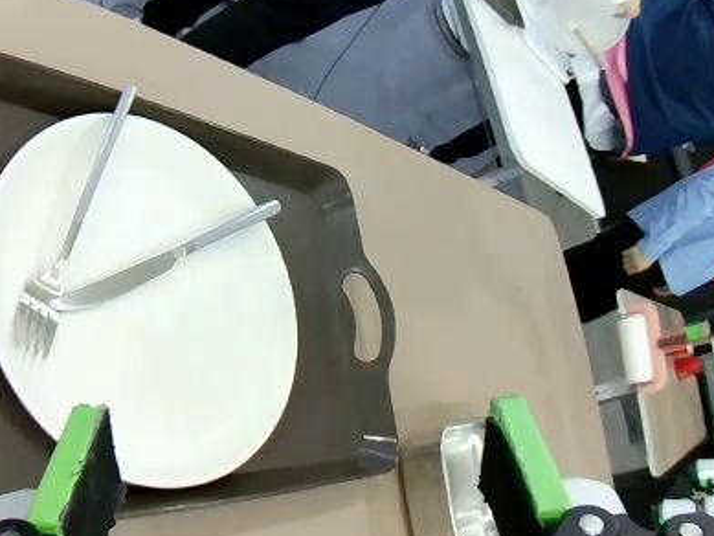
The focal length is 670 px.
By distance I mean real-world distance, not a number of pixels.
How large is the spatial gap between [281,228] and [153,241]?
156mm

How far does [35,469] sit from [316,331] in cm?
28.9

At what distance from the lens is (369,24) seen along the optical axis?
290.3cm

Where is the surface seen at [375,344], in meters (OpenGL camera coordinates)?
(0.018, -0.074, -0.647)

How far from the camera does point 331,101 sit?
2.422 m

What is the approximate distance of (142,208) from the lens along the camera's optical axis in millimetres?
446

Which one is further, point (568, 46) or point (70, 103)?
point (568, 46)

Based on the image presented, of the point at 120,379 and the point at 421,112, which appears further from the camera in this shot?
the point at 421,112

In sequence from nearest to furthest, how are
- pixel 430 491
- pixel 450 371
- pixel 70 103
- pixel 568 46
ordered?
pixel 70 103 < pixel 430 491 < pixel 450 371 < pixel 568 46

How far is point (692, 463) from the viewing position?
93.68 inches

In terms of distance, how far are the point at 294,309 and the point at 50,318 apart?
0.785 ft

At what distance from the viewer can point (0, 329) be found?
1.077 ft

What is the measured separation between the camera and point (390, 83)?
9.438ft

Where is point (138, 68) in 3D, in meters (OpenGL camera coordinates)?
(-0.175, 0.161, -0.502)

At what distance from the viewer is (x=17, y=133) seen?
1.281 ft

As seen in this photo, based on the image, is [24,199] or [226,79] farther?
[226,79]

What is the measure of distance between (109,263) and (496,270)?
2.088ft

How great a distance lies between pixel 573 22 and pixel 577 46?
75mm

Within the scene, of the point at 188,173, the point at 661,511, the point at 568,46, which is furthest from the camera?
the point at 661,511

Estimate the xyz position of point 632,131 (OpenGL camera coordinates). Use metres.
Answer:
(1.001, 0.478, -2.236)

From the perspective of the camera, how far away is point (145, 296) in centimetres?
43.1

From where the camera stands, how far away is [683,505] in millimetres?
1917

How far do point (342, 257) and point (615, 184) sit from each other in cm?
383.9
